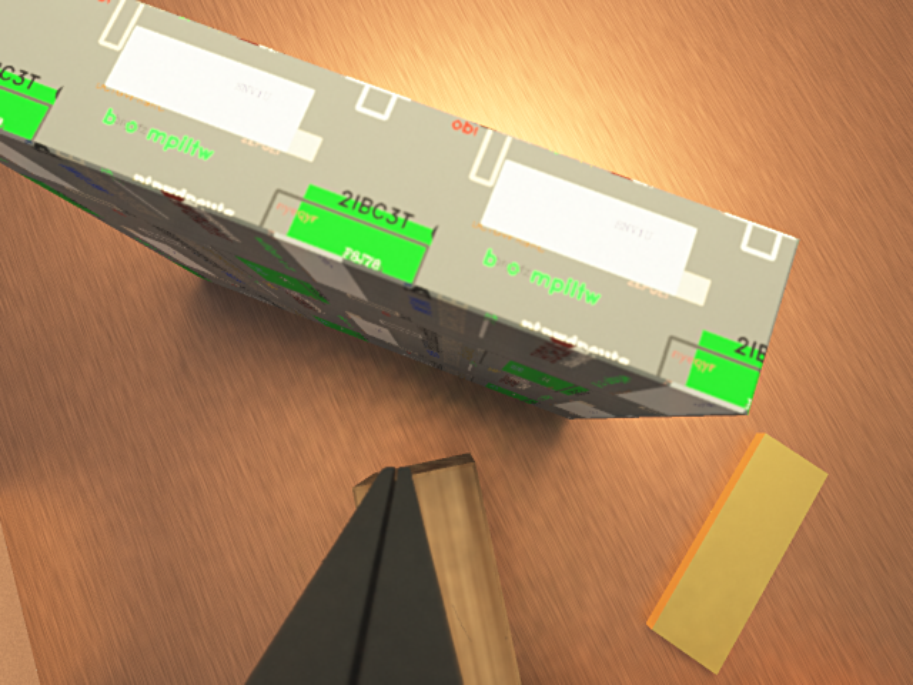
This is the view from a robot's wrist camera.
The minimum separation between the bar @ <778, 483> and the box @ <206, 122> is 0.076 meters.
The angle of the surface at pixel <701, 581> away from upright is 90 degrees.
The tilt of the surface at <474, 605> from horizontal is 0 degrees.
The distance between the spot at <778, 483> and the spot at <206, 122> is 0.256 meters.
